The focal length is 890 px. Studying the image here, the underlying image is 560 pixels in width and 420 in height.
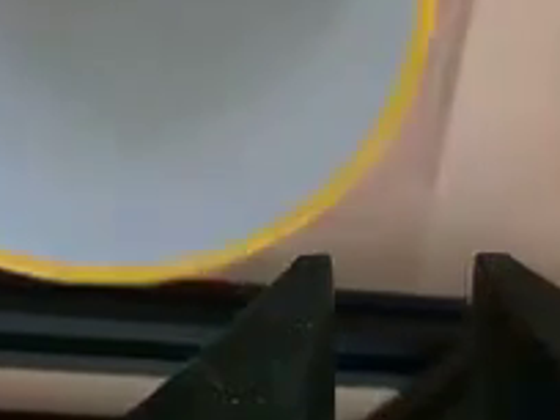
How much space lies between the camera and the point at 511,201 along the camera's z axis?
0.250 m

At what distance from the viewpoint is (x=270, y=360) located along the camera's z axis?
0.078 metres

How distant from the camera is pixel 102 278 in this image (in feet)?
0.415

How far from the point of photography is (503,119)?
236 mm

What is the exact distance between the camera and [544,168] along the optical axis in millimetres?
245

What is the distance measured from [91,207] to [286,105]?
0.100 feet

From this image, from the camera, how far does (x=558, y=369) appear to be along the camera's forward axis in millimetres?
78

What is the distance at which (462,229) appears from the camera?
25.5 centimetres

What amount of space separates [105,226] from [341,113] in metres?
0.036

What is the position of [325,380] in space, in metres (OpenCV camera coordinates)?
(0.004, 0.016, 0.086)

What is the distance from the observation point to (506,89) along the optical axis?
232mm

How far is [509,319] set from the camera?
0.091 m

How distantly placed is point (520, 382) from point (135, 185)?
6.0 centimetres

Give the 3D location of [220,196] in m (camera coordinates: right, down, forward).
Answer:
(-0.008, -0.002, 0.123)

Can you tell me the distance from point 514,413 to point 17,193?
7.2 centimetres

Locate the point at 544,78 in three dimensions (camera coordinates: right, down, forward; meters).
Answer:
(0.070, -0.035, 0.230)
